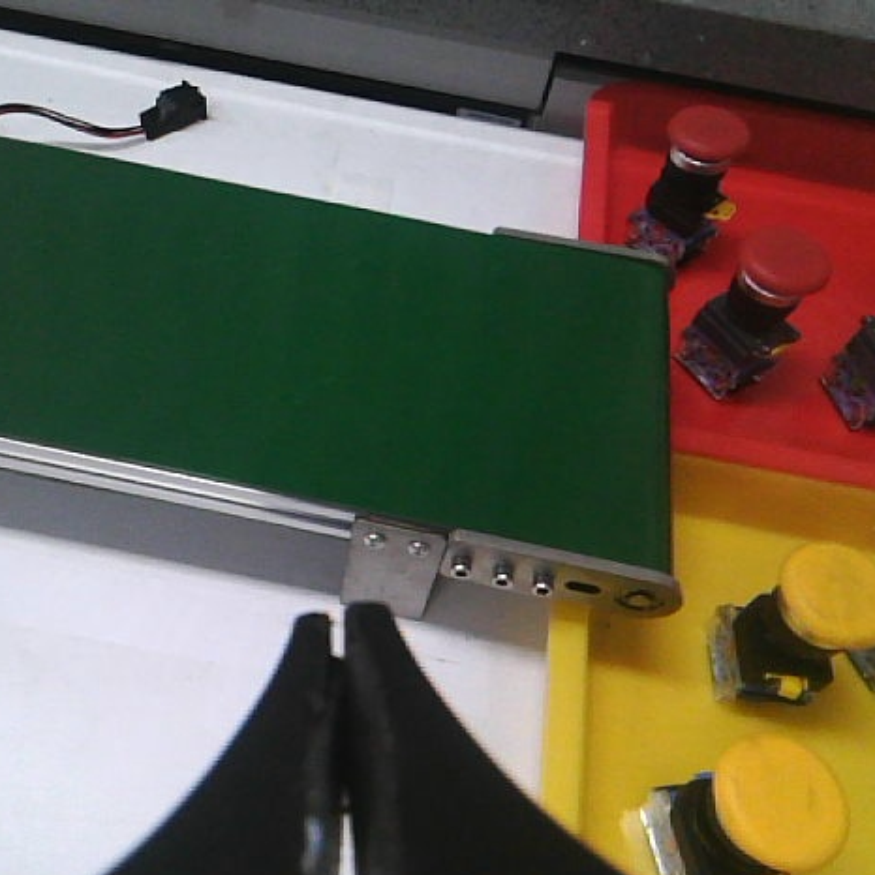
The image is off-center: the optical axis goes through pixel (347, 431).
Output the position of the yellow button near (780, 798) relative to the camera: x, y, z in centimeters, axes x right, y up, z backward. (12.3, -10.4, -26.2)
